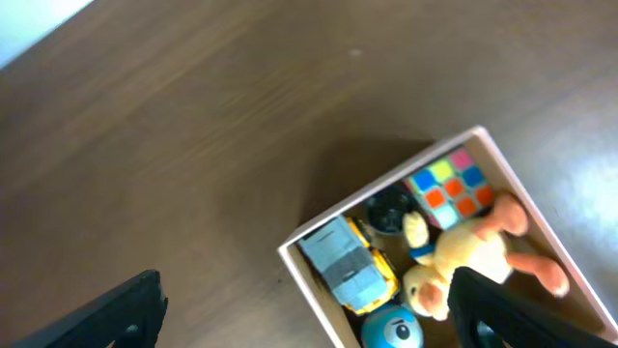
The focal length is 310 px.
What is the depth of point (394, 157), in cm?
34.4
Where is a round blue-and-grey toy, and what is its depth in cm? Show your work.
Location: (391, 327)
Opposite edges: (363, 325), (419, 325)
Size in the image = 419 - 363 = 56 px
Actual size ≈ 5.4 cm
Distance from the camera = focal length * actual size / size in the image = 310 * 5.4 / 56 = 29.9 cm
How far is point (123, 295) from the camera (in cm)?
7.6
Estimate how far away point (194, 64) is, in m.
0.37
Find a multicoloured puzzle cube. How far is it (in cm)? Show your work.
Location: (449, 188)
Opposite edges: (423, 206), (481, 172)
Size in the image = sqrt((481 - 423)^2 + (206 - 172)^2) = 67 px
Actual size ≈ 5.9 cm
Distance from the camera = focal length * actual size / size in the image = 310 * 5.9 / 67 = 27.3 cm
